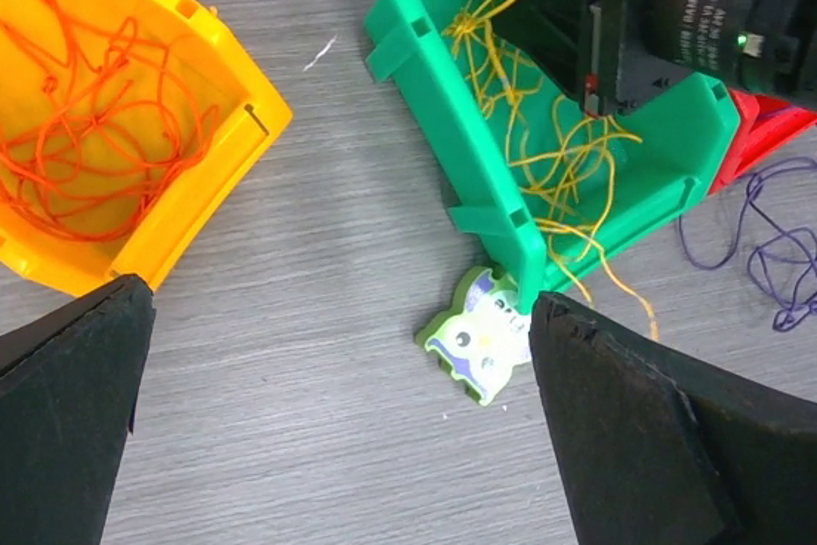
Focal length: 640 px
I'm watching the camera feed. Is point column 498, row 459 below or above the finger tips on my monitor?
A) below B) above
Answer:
A) below
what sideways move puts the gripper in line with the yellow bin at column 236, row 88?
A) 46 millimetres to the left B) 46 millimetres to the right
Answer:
A) 46 millimetres to the left
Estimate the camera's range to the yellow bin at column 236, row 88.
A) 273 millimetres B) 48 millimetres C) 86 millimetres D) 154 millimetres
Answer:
A) 273 millimetres
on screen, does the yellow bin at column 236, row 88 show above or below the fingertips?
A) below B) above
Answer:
B) above
